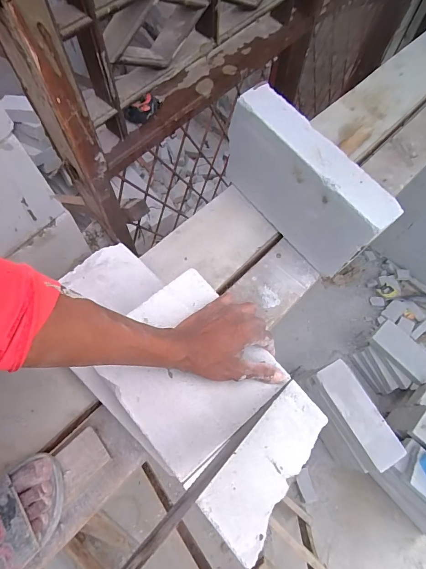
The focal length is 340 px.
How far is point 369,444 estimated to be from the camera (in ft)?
6.350

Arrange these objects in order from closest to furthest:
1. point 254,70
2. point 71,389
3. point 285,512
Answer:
1. point 71,389
2. point 254,70
3. point 285,512

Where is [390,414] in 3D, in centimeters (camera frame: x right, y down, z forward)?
(126.3, 92.5, 241.9)

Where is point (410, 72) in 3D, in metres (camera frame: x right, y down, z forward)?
(0.623, -0.667, 1.070)

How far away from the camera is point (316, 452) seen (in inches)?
94.39

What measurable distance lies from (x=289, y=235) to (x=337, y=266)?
0.131 metres

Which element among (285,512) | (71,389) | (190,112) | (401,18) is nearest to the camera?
(71,389)

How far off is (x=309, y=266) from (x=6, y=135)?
0.586 metres

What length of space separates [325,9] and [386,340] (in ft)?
7.205

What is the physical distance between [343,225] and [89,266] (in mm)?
441

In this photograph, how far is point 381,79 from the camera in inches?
40.47

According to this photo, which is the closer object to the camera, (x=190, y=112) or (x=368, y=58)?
(x=190, y=112)

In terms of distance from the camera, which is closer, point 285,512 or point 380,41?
point 380,41

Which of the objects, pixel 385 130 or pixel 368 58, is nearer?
pixel 385 130

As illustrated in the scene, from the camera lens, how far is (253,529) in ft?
1.331

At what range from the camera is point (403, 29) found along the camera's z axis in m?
1.651

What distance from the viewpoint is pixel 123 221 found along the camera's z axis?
103.7 centimetres

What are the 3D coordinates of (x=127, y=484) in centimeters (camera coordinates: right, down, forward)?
(-58.8, 138.2, 234.3)

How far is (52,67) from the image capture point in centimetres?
48.5

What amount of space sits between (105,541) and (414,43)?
2.917 meters

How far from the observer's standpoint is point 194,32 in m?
0.726

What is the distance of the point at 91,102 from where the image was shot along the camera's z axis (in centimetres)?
64.2

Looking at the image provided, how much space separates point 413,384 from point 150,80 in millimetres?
2575
